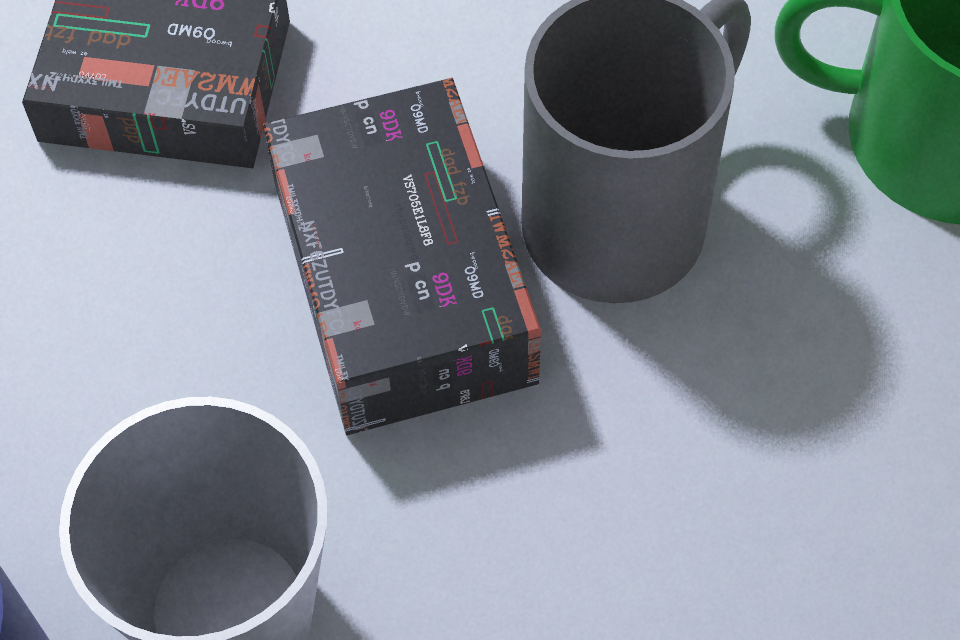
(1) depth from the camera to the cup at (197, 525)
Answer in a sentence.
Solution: That's 65.0 cm.
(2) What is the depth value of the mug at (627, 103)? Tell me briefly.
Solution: Estimated at 71.3 cm.
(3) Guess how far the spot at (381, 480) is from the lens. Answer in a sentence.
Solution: The depth is 67.7 cm.
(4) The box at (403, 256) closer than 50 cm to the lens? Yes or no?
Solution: No.
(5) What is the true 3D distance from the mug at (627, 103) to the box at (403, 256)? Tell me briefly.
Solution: About 11.3 cm, straight-line.
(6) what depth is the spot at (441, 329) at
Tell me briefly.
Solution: Estimated at 65.6 cm.
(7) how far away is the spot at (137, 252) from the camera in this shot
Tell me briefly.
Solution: Close to 72.4 cm.
